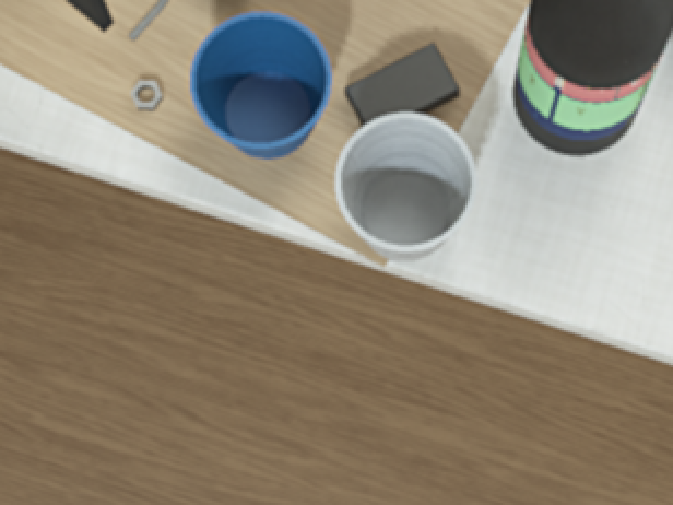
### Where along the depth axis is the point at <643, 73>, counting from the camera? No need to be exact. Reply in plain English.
Maybe 4 feet.

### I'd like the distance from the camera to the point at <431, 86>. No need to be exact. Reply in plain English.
Approximately 4 feet.

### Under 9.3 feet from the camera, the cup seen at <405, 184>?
yes

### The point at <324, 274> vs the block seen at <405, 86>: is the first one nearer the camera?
no

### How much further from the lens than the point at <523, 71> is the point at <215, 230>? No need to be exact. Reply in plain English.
The point at <215, 230> sits 3 feet further back.

